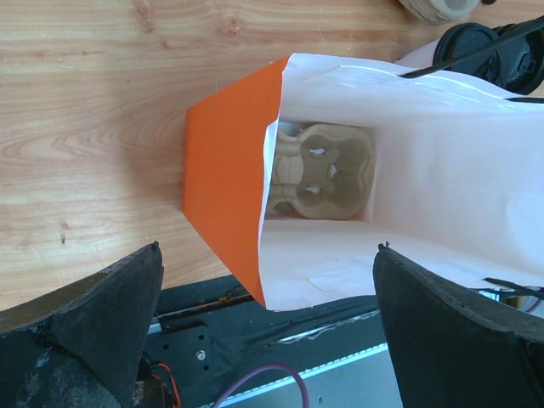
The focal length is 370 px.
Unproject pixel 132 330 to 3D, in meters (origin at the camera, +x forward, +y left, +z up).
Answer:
(0.113, 0.043, -0.039)

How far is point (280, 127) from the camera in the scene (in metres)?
0.41

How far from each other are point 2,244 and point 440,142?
42.0cm

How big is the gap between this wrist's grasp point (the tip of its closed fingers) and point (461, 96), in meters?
0.16

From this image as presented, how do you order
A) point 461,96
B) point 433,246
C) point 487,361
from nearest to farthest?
point 487,361 → point 461,96 → point 433,246

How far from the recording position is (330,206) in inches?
16.81

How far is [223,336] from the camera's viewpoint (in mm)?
440

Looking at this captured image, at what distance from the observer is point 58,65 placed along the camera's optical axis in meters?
0.34

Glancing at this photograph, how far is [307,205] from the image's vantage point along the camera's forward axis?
413 millimetres

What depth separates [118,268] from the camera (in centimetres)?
11.0

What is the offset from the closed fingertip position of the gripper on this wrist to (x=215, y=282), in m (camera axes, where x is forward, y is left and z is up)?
(0.297, 0.067, -0.077)

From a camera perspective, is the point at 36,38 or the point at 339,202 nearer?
the point at 36,38

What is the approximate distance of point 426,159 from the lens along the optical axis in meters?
0.35

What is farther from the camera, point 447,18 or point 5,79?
point 447,18

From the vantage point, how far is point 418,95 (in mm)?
236

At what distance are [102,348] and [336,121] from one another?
0.34 meters

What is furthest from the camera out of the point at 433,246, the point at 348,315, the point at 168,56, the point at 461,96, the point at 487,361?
the point at 348,315

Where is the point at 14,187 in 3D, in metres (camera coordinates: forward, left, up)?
(0.343, 0.243, 0.016)

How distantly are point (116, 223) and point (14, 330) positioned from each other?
338mm

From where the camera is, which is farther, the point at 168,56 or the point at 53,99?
the point at 168,56

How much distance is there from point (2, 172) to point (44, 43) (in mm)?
125

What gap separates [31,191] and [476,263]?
39.8 cm

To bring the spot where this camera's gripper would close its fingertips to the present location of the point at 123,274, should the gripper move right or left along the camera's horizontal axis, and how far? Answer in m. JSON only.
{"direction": "left", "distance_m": 0.041}

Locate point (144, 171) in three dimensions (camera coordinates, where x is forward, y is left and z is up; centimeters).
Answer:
(38.4, 13.3, 3.4)

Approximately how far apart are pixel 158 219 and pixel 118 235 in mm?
44

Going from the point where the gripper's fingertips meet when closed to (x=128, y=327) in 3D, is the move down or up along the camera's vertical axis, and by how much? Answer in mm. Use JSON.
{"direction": "down", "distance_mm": 19}

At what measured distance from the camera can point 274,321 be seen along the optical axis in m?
0.46
